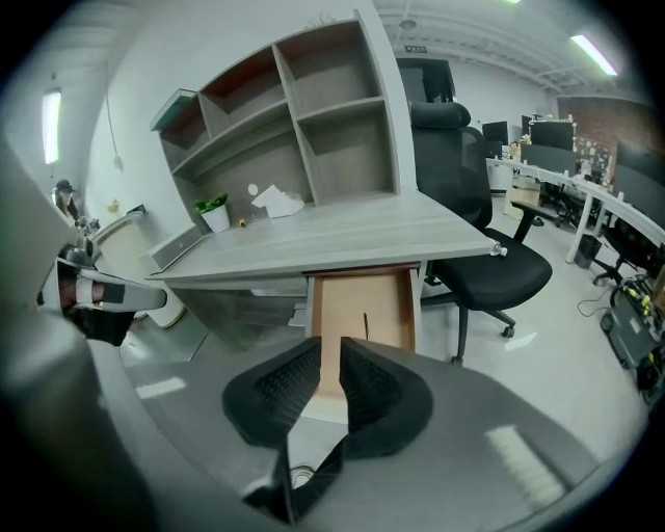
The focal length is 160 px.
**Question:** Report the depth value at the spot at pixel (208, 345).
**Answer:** Around 65.1 centimetres.

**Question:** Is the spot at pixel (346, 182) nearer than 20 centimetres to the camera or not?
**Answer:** No.

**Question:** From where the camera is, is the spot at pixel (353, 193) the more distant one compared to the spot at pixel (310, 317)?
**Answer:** Yes.

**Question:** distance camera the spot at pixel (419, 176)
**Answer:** Around 66.6 centimetres.

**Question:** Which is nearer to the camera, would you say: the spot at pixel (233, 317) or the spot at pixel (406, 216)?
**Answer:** The spot at pixel (406, 216).

